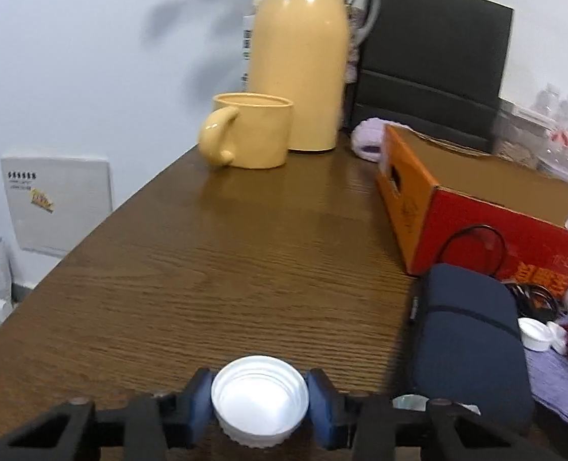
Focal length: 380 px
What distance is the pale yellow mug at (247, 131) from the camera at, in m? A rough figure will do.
About 0.41 meters from the camera.
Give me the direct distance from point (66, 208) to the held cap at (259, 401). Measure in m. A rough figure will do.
About 1.02 meters.
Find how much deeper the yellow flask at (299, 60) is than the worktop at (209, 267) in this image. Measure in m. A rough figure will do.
I'd say 0.21 meters.
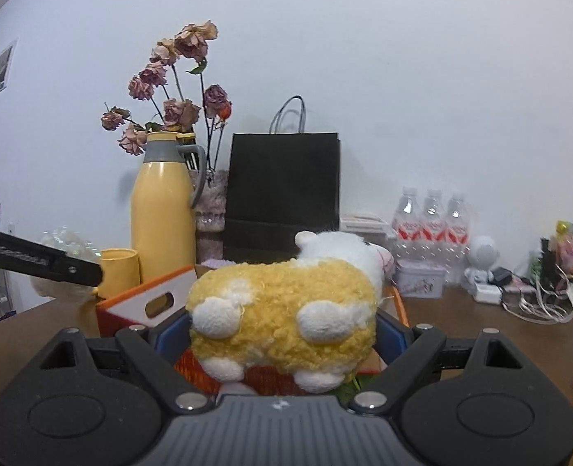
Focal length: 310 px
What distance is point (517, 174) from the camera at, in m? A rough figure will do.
About 0.61 meters from the camera.
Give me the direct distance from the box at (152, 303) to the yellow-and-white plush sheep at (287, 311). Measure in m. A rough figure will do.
About 0.34 meters.
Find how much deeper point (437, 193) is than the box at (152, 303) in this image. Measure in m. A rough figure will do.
I'd say 0.26 meters.
